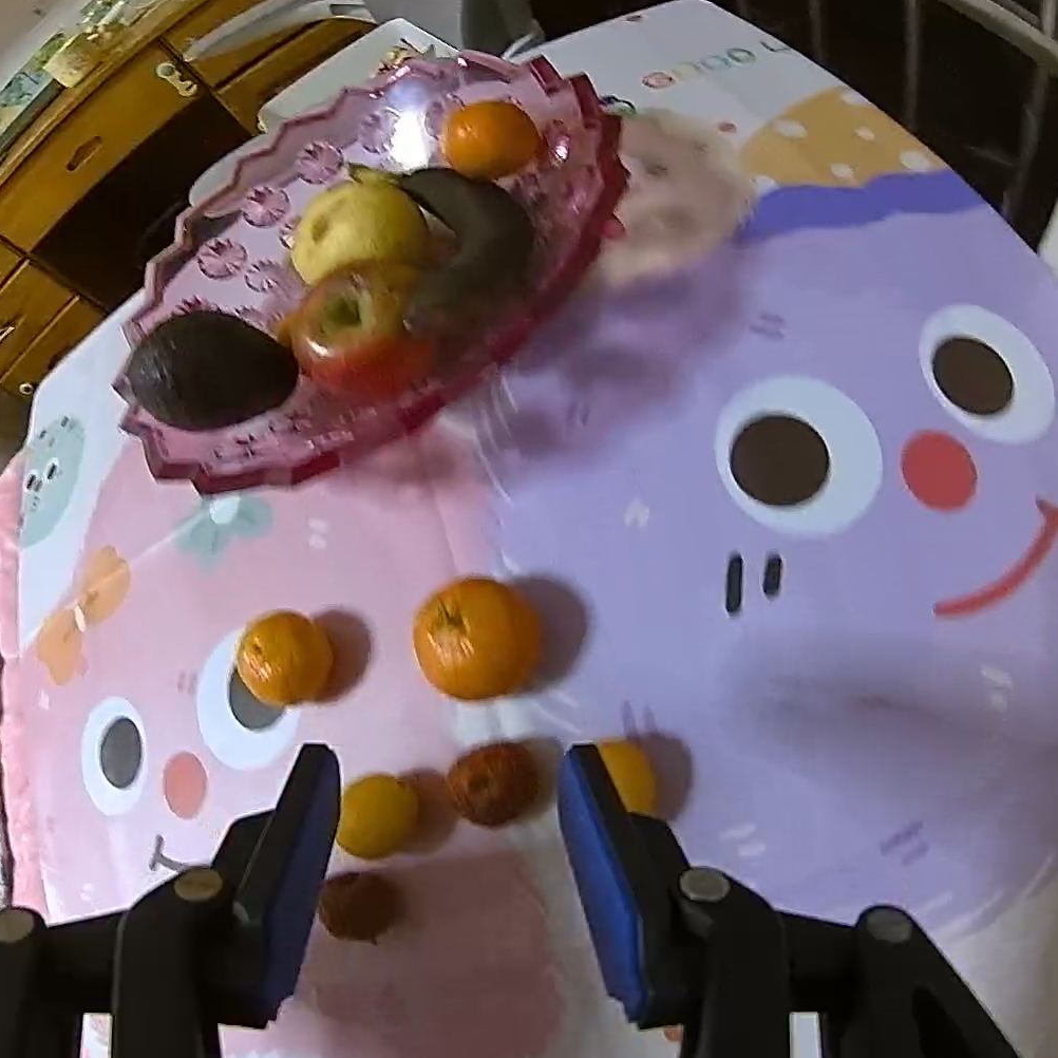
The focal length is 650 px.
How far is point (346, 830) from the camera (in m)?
0.23
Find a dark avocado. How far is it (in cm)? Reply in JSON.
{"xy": [202, 369], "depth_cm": 24.4}
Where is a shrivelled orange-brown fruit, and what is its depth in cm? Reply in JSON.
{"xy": [489, 782], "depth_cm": 21.0}
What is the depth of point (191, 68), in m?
0.77
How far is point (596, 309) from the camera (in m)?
0.27
